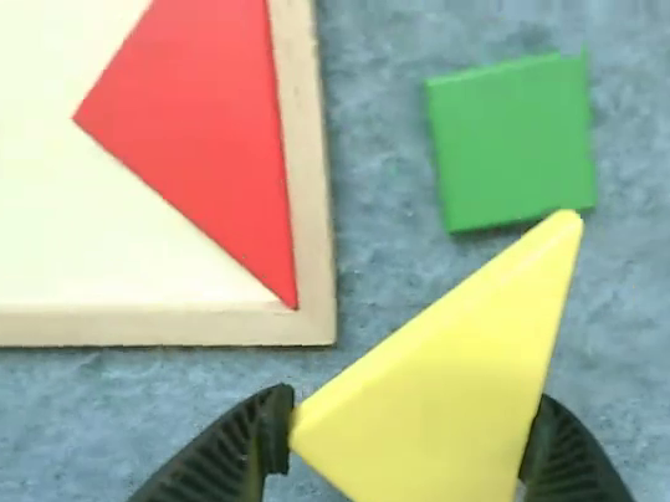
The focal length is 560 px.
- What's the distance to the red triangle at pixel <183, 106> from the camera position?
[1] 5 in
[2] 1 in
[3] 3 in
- 1
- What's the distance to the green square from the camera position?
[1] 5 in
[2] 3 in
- 1
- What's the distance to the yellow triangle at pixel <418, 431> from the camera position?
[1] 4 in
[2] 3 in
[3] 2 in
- 1
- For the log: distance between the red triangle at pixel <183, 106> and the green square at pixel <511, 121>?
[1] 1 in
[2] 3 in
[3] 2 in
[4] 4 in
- 2
